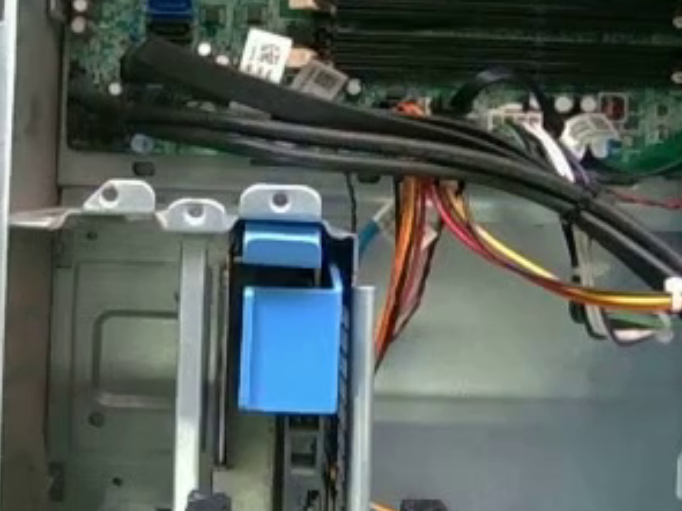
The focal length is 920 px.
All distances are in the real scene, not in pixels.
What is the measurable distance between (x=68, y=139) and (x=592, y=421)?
0.733 ft

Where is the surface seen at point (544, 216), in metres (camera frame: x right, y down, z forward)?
(0.077, -0.016, 0.356)

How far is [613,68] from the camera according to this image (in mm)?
333

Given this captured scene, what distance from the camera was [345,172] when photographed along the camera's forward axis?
0.870ft

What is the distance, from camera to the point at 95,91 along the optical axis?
296 millimetres

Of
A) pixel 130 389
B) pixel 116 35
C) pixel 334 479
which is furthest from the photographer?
pixel 130 389

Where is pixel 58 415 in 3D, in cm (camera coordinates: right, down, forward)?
(-10.6, 6.0, 34.1)

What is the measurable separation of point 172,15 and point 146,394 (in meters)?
0.141

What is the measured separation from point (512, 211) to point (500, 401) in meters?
0.072

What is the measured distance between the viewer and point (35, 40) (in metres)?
0.284

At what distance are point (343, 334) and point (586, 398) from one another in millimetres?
189

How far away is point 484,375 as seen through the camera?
358 millimetres

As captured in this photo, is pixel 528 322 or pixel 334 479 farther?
pixel 528 322

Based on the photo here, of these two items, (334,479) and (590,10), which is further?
(590,10)

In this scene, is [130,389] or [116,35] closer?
[116,35]

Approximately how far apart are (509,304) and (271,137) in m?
0.138

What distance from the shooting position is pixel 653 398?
14.39 inches

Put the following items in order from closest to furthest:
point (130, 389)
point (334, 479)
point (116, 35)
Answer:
point (334, 479) < point (116, 35) < point (130, 389)

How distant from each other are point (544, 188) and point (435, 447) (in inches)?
4.90

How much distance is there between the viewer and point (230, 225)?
19.4cm

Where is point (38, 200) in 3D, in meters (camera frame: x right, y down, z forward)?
(-0.098, -0.018, 0.288)

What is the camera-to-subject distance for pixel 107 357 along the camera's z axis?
0.343 meters

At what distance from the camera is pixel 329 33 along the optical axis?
32.0 cm
